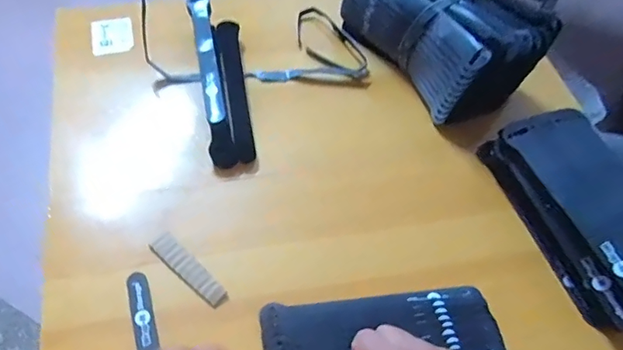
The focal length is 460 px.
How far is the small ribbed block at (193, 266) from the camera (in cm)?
42.6
